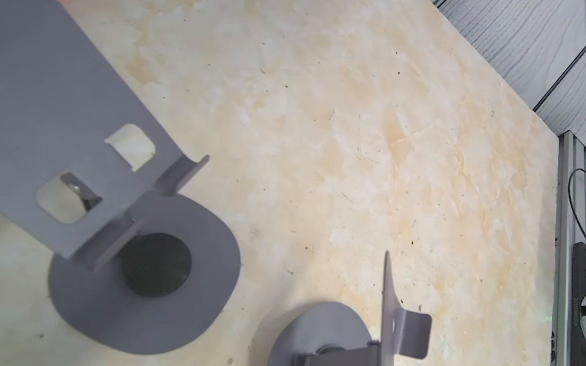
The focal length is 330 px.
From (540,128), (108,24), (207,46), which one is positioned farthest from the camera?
(540,128)

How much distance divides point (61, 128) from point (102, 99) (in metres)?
0.016

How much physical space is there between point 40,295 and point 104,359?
4.0cm

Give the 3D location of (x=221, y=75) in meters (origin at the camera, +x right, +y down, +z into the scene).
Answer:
(-0.048, -0.072, 0.270)

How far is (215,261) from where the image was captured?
213 mm

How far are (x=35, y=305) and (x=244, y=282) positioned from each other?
9.3cm

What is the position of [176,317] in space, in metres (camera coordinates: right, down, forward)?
(-0.060, 0.069, 0.195)

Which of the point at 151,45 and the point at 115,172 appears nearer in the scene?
the point at 115,172

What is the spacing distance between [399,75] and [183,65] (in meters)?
0.213

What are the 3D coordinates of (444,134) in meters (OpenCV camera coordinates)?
(0.168, -0.050, 0.345)

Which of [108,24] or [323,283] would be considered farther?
[108,24]

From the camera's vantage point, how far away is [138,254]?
198mm

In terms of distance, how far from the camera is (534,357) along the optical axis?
271 mm

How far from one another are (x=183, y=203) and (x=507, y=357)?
0.294 metres

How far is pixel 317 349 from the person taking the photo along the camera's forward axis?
210 millimetres

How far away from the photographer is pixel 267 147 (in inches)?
10.17

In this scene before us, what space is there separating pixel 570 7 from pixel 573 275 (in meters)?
0.331

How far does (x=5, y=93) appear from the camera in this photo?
124mm

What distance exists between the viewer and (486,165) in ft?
1.166

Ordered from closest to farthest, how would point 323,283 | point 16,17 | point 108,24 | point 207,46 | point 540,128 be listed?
1. point 16,17
2. point 323,283
3. point 108,24
4. point 207,46
5. point 540,128

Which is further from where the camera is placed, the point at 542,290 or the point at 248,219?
the point at 542,290

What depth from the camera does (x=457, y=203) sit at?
31.1cm

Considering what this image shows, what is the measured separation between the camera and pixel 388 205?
278 mm
